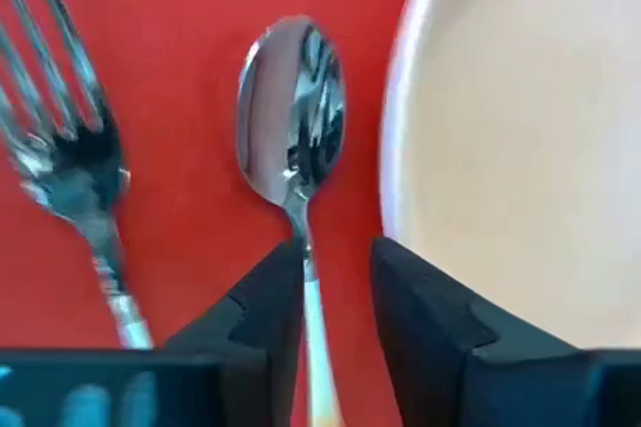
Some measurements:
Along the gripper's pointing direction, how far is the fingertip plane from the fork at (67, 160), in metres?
0.011 m
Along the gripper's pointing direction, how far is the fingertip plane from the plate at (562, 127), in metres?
0.073 m
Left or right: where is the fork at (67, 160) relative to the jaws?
Left
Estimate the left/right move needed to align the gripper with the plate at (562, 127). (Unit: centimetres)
Right by 9.0 cm
